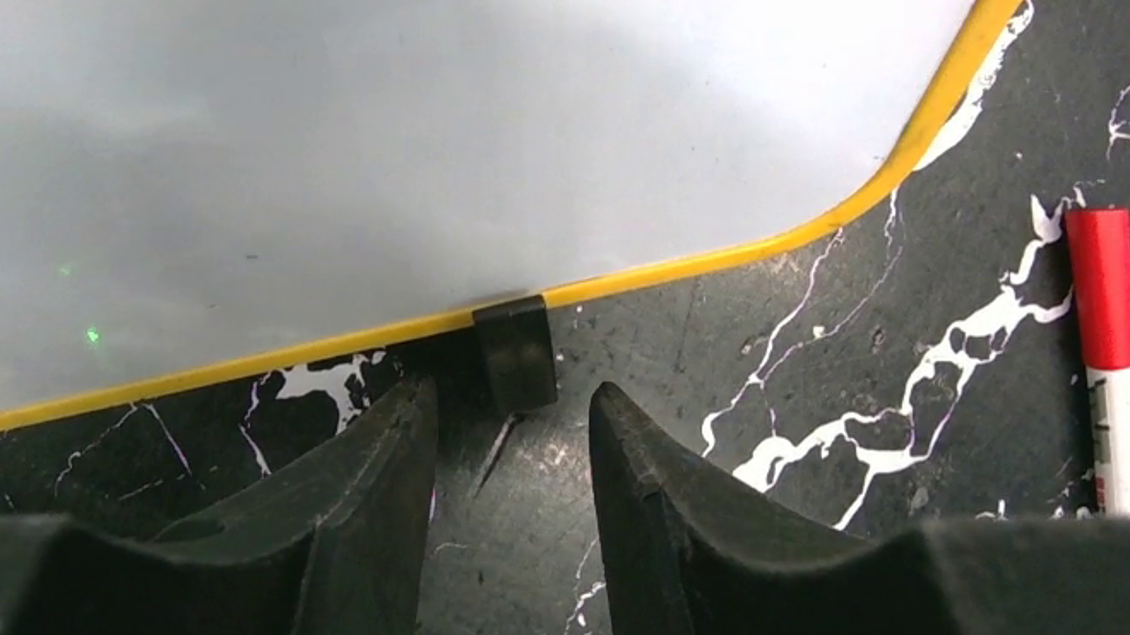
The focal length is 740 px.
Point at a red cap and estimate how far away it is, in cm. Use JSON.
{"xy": [1101, 250], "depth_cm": 17.8}
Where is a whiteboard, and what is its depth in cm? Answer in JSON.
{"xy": [223, 125], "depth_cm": 8.9}
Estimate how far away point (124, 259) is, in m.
0.105
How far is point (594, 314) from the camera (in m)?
0.176
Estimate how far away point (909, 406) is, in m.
0.190
